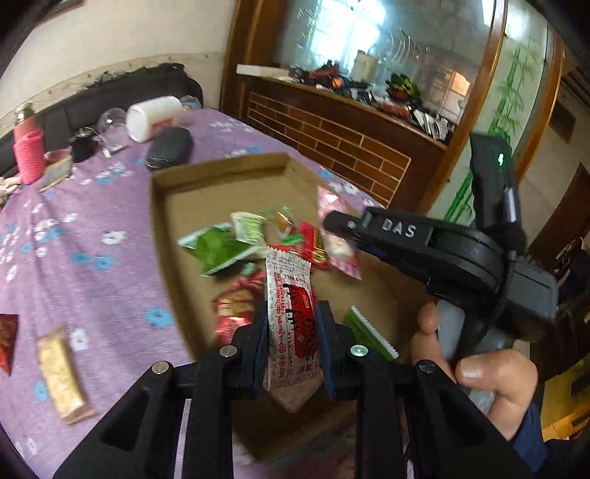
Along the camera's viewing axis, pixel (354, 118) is 76.4 centimeters out.
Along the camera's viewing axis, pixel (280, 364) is 9.8 centimeters out.
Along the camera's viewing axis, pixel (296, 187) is 32.9 centimeters out.
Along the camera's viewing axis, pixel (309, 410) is 13.2 centimeters out.
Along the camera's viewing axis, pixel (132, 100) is 86.4 centimeters out.
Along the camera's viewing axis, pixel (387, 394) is 5.4 centimeters out.
